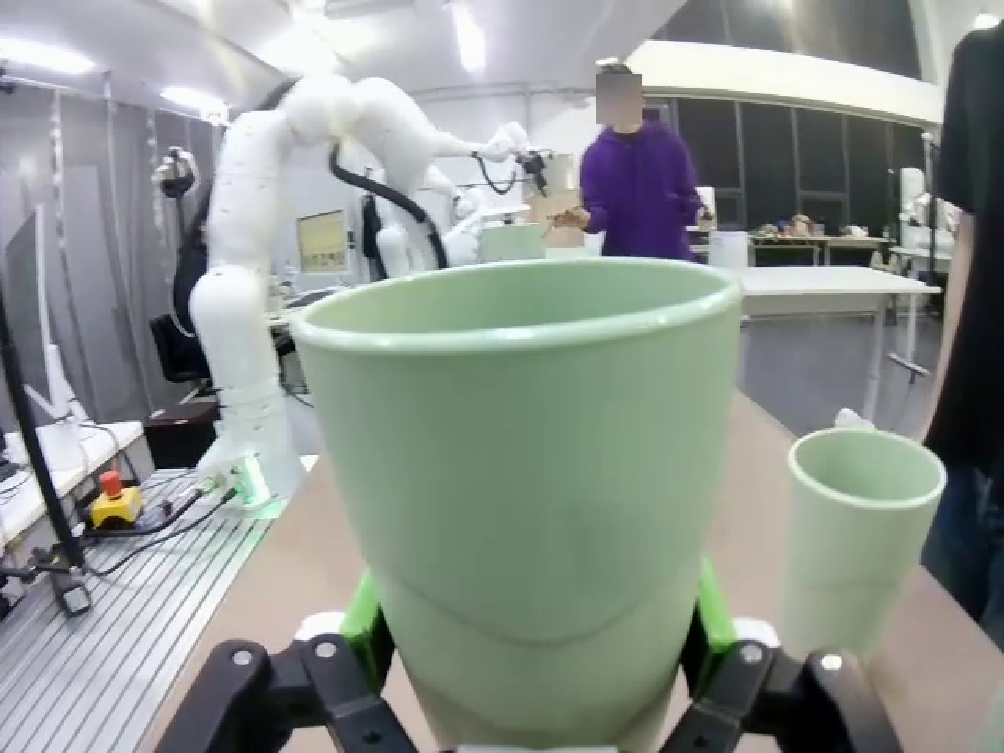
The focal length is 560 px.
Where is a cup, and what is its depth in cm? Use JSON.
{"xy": [524, 414], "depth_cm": 6.3}
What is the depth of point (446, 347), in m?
0.061
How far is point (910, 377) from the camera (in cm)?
317.5
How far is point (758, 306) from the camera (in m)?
1.698
